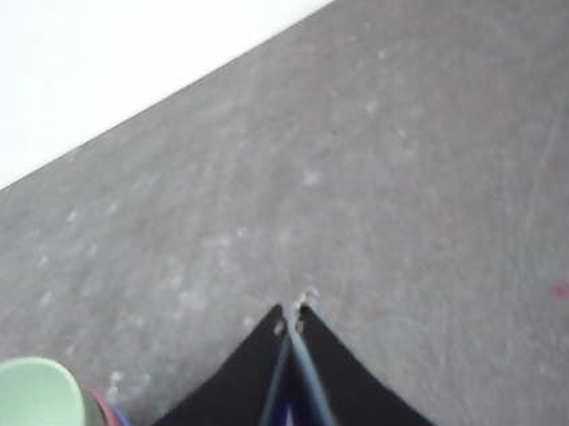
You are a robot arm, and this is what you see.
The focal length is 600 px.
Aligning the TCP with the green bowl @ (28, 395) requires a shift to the left.
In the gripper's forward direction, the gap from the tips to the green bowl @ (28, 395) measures 15.9 cm.
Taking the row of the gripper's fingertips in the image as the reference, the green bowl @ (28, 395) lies below it.
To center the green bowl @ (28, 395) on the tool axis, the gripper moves 14.4 cm left and 14.8 cm down.
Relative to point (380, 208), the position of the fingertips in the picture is lower.
